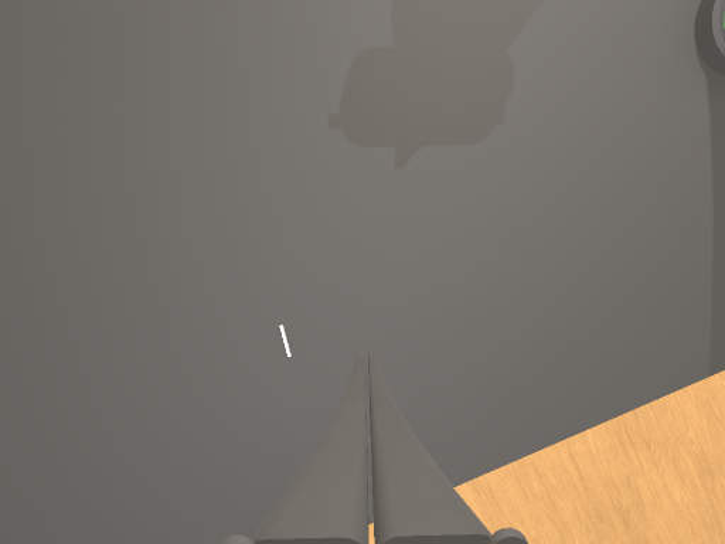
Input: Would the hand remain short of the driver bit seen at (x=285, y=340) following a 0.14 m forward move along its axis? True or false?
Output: true
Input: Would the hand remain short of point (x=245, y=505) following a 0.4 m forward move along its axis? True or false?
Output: false
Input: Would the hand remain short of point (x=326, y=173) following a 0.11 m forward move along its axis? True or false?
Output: true
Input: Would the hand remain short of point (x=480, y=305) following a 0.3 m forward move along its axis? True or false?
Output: false
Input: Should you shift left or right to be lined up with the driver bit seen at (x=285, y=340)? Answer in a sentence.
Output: To grasp the driver bit seen at (x=285, y=340), the jaws have to slide left.
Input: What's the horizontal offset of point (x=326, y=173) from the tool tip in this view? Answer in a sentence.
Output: The off-center distance of point (x=326, y=173) from the gripper centerline is 0.035 m to the left.
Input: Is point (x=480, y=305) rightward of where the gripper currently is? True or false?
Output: true
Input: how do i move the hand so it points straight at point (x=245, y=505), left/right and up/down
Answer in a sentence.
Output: Depth aside, aligning with point (x=245, y=505) needs a move of 0.130 m to the left and 0.276 m down.
